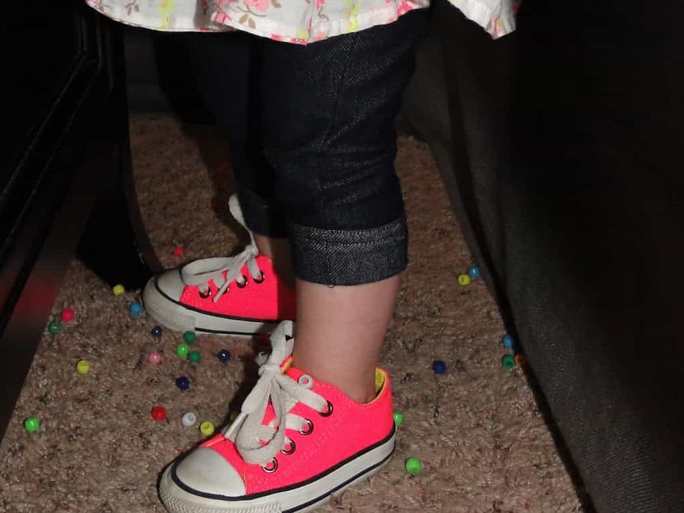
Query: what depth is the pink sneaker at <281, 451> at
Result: The depth is 70.9 cm.
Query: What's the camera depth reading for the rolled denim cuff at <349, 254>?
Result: About 67.4 cm.
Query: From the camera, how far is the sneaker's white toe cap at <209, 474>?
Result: Maybe 69.2 cm.
